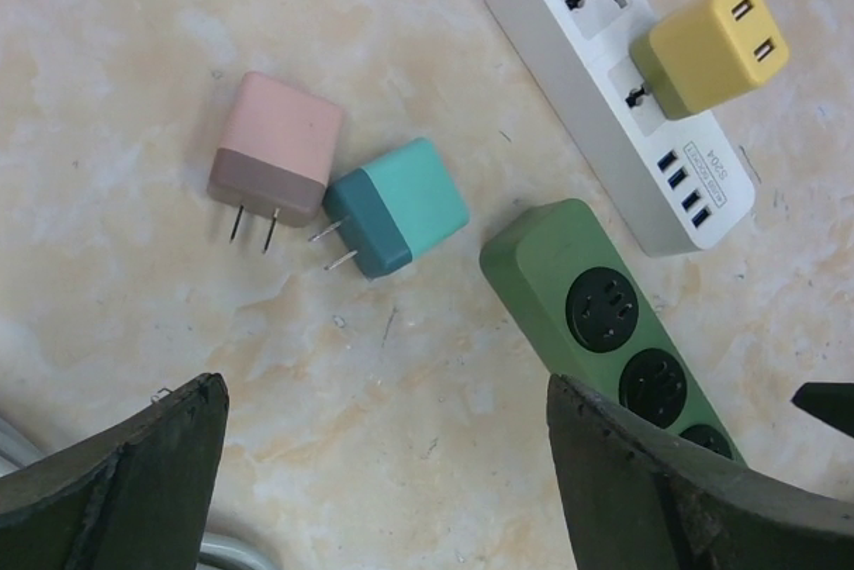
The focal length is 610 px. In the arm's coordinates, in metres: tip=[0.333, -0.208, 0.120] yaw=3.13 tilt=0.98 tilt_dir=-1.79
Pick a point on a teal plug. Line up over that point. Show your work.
Teal plug: pixel (394, 206)
Going straight down, the gripper lands at: (309, 379)
Error right in the image ≈ 0.026 m
Error up in the image ≈ 0.067 m
Image right, in the arm's axes = (cos(yaw), sin(yaw)) = (cos(3.13), sin(3.13)) = (-1.000, 0.012)
Image up, in the arm's axes = (-sin(yaw), cos(yaw)) = (-0.012, -1.000)
Move = error right × image right + error up × image up = 0.026 × (-1.000, 0.012) + 0.067 × (-0.012, -1.000) = (-0.027, -0.067) m
Target = tip + move = (0.333, -0.208) + (-0.027, -0.067) = (0.306, -0.275) m
Length of the move = √((-0.027)² + (-0.067)²) = 0.072 m
Lined up before moving (within 0.02 m)? 0.072 ≥ 0.02, so no
